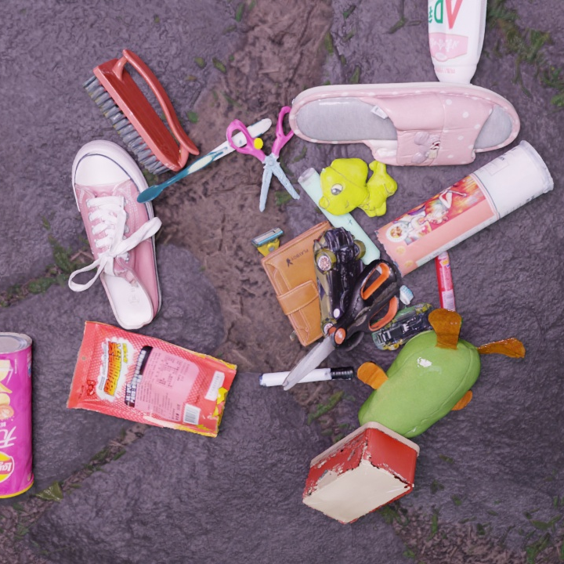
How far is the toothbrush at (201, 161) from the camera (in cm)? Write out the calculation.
Edge pixels: (137, 199), (270, 120)
Physical span across the line of sight ≈ 18.6 cm
Apparent span = √((270 - 137)² + (199 - 120)²) = 155 px
Focal length ≈ 720 px
Distance from the camera = focal length × physical span / apparent span = 720 × 18.6 / 155 = 86.4 cm
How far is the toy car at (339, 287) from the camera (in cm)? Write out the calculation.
Edge pixels: (331, 227), (331, 335)
Physical span across the line of sight ≈ 13.3 cm
Apparent span = 335 - 227 = 108 px
Distance from the camera = focal length × physical span / apparent span = 720 × 13.3 / 108 = 88.7 cm
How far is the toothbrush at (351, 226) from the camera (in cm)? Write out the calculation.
Edge pixels: (303, 172), (408, 302)
Physical span across the line of sight ≈ 21.5 cm
Apparent span = √((408 - 303)² + (302 - 172)²) = 167 px
Distance from the camera = focal length × physical span / apparent span = 720 × 21.5 / 167 = 92.7 cm
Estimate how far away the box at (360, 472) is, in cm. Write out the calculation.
Edge pixels: (305, 505), (415, 444)
Physical span across the line of sight ≈ 16.9 cm
Apparent span = √((415 - 305)² + (505 - 444)²) = 126 px
Distance from the camera = focal length × physical span / apparent span = 720 × 16.9 / 126 = 96.6 cm
